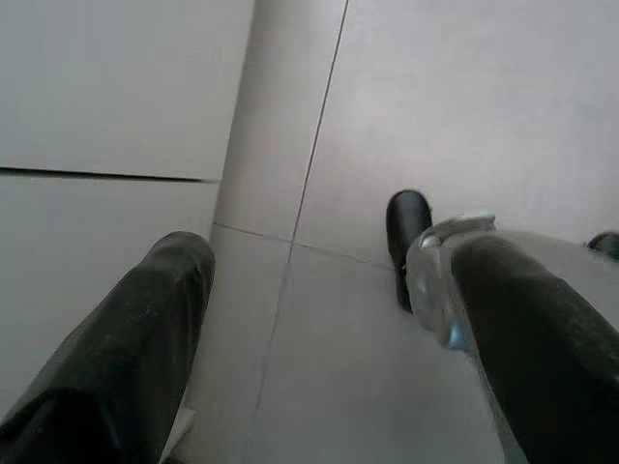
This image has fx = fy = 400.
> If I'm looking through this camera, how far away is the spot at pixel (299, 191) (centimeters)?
approx. 65.3 centimeters
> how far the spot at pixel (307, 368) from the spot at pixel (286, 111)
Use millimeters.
approx. 438 millimeters
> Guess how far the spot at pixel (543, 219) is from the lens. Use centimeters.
approx. 60.1 centimeters
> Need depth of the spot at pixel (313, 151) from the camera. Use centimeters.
approx. 64.2 centimeters
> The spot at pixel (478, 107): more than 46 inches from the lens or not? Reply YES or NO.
NO
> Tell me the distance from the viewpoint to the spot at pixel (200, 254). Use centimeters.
approx. 9.2 centimeters
